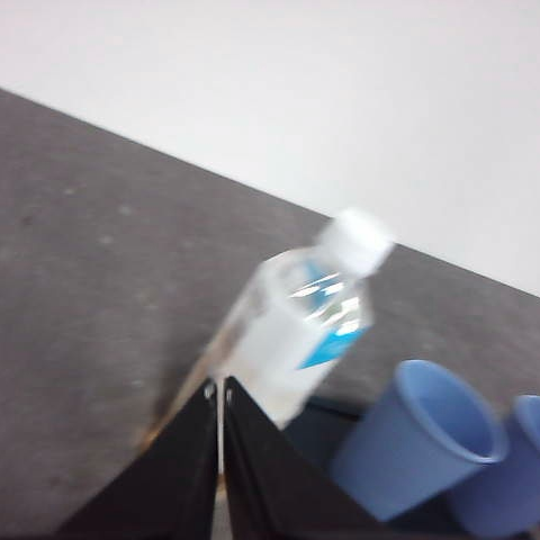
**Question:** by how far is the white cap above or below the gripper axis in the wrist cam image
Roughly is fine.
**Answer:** 2 millimeters up

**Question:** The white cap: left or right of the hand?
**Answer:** right

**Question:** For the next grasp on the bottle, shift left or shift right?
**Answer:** right

